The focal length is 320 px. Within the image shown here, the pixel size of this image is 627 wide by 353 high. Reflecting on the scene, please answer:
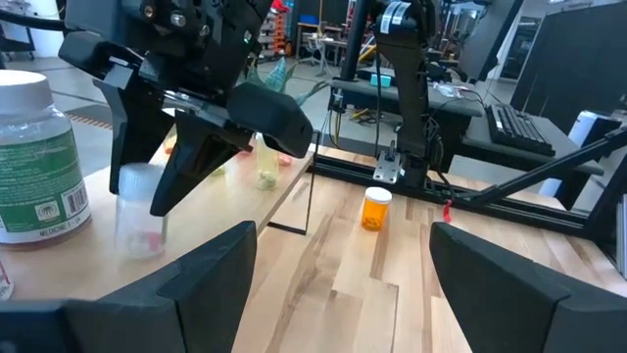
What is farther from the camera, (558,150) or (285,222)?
(558,150)

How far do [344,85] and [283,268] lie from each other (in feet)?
2.32

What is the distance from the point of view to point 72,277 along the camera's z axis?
0.21m

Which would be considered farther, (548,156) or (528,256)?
(548,156)

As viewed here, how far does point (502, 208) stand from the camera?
64.0cm

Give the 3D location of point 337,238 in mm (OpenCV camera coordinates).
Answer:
(35, 97, 521)

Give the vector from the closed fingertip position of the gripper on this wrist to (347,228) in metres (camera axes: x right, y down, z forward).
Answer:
(0.043, 0.067, 0.440)

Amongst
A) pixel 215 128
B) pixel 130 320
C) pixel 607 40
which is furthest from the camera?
pixel 607 40

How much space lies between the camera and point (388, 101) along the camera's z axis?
954mm

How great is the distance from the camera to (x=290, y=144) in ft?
0.63

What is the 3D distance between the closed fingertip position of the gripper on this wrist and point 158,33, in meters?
0.14

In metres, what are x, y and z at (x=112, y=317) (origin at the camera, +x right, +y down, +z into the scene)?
(-0.027, 0.018, 0.042)

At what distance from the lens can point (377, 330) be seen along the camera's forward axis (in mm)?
373

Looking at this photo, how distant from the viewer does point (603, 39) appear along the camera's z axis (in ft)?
8.93

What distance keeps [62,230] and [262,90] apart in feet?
0.62

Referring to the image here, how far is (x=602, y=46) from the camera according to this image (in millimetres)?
2715

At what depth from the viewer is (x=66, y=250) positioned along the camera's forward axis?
22.8 centimetres

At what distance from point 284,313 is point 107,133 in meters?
2.99

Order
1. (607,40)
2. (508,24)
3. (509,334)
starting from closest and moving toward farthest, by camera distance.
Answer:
(509,334), (508,24), (607,40)

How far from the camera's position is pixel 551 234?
1.978 ft

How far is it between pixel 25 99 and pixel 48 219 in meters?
0.08

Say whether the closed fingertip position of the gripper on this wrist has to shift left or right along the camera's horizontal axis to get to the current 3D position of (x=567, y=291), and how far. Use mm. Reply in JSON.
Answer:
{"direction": "right", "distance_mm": 38}

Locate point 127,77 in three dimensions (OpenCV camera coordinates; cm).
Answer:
(-12.6, -6.8, 21.0)

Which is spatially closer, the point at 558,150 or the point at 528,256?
the point at 528,256

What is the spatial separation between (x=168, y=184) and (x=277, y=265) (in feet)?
0.91

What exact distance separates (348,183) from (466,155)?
1.430 ft

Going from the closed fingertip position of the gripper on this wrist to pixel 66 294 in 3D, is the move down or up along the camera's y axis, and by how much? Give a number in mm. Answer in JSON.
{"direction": "down", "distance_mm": 53}
